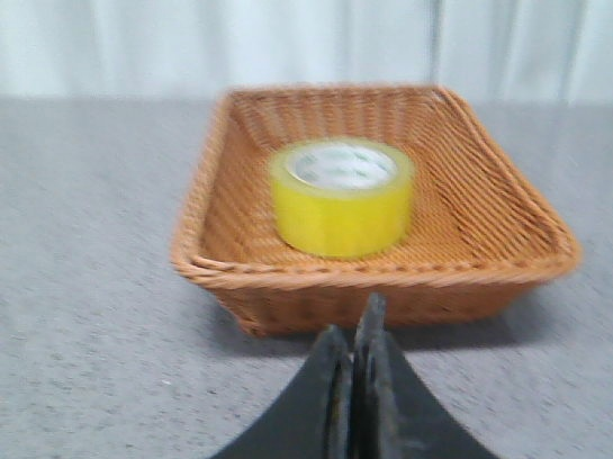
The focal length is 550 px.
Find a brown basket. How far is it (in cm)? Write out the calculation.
Location: (486, 241)
Endpoints: (182, 218), (536, 193)
Span in the image = sqrt((536 - 182)^2 + (218 - 193)^2) = 355 px
Real span ≈ 24.1 cm
Distance from the camera = focal length * real span / span in the image = 550 * 24.1 / 355 = 37.3 cm
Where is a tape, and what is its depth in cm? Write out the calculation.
Location: (341, 190)
Endpoints: (273, 198), (411, 198)
Span in the image = 411 - 273 = 138 px
Real span ≈ 10.2 cm
Distance from the camera = focal length * real span / span in the image = 550 * 10.2 / 138 = 40.7 cm
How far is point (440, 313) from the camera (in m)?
0.348
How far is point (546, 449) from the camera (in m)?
0.287
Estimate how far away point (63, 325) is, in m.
0.357
